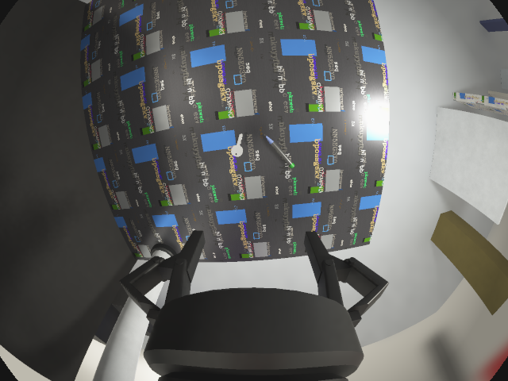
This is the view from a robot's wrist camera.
The key, left of the hand or right of it?
Answer: Left
The marker, left of the hand or right of it?
Answer: Right
The surface at <300, 191>, left of the hand or right of it?
Answer: Right
The surface at <233, 70>, left of the hand or right of it?
Answer: Left
The surface at <202, 76>, left of the hand or right of it?
Answer: Left
Teleop question: on the wrist feed, do I drive up or down to aim at the key?
Answer: Up
Ignoring left-right and up-down, how far ahead of the fingers along the approach axis is the key?
Answer: 291 millimetres
